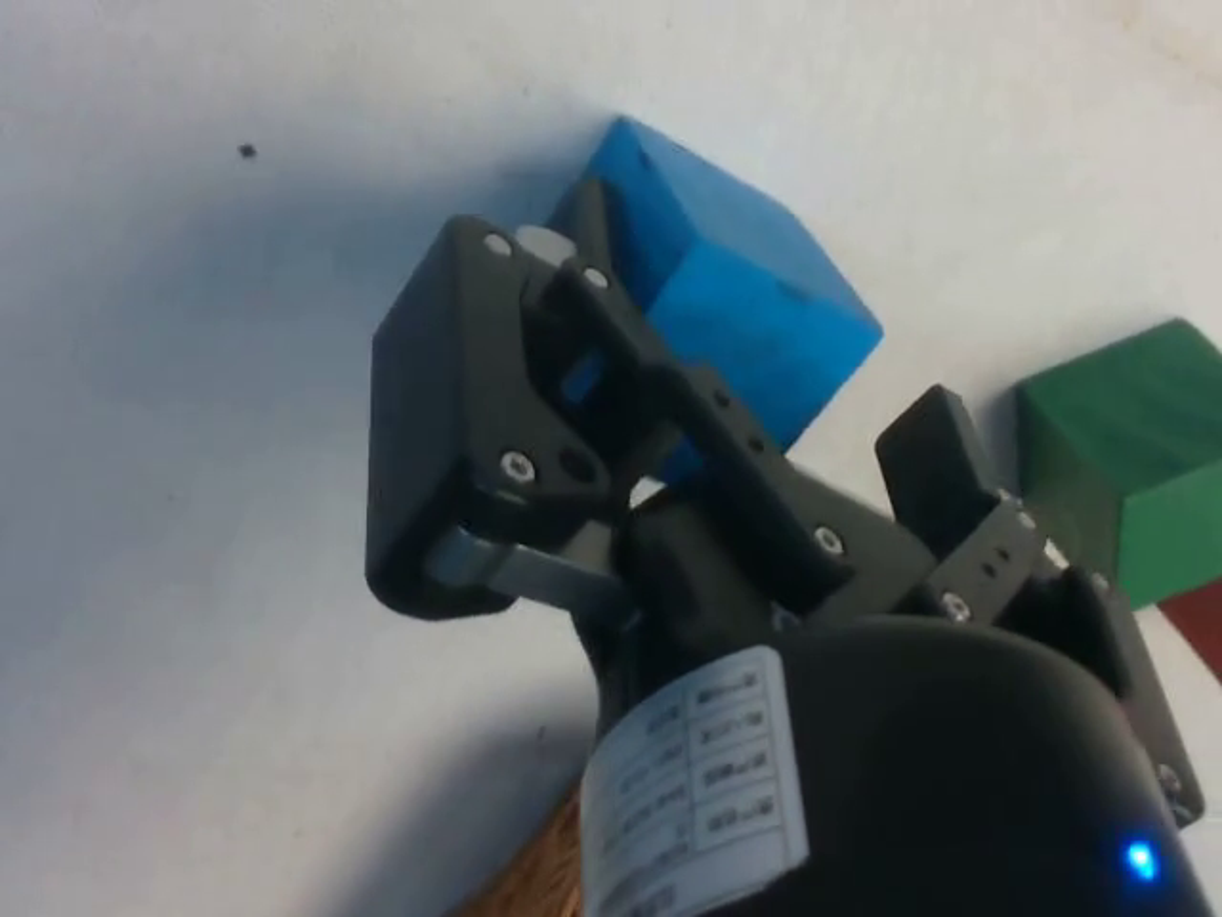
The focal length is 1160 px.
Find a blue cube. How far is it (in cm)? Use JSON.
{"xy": [736, 287], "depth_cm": 20.6}
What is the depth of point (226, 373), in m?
0.248
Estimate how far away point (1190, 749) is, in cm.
49.8
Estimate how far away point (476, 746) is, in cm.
35.5
